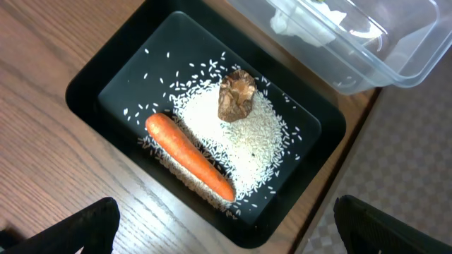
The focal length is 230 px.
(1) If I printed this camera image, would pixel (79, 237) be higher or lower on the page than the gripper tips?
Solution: Lower
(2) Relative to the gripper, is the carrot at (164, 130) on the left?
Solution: Yes
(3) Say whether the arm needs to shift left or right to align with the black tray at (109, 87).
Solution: left
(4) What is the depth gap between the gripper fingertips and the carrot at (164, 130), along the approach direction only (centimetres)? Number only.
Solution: 15.4
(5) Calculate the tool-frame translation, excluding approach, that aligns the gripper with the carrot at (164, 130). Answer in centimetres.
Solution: 6.9 to the left / 4.1 down
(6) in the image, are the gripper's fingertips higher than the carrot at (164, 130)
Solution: No
